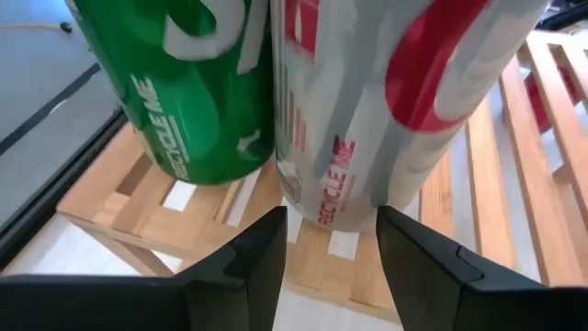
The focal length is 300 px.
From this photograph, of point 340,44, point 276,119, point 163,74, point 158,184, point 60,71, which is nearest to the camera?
point 340,44

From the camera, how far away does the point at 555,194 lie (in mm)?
151

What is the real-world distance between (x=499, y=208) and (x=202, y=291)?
0.15 meters

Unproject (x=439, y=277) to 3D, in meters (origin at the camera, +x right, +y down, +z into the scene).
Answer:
(0.031, 0.023, 0.063)

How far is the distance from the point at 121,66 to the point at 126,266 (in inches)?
10.21

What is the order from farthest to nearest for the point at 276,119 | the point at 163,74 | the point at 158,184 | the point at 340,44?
the point at 158,184
the point at 276,119
the point at 163,74
the point at 340,44

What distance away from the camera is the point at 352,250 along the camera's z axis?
0.436 ft

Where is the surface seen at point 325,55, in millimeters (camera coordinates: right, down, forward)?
(7, -25, 67)

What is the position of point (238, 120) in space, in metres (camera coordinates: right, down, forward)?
(-0.021, -0.017, 0.107)

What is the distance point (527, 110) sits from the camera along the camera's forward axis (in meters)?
0.19

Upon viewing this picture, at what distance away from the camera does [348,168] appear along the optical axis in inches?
3.66

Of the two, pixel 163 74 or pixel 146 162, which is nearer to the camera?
pixel 163 74

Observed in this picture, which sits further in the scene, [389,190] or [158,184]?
[158,184]

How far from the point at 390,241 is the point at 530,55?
24.0 cm

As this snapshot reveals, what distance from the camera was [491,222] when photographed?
141 millimetres

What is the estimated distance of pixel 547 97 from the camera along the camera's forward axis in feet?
0.66

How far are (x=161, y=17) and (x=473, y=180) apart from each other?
0.16 meters

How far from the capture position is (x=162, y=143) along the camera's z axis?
0.368ft

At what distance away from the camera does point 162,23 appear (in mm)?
72

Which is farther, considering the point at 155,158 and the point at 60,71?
the point at 60,71

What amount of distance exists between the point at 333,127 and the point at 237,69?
1.37 inches

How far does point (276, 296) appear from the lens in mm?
86
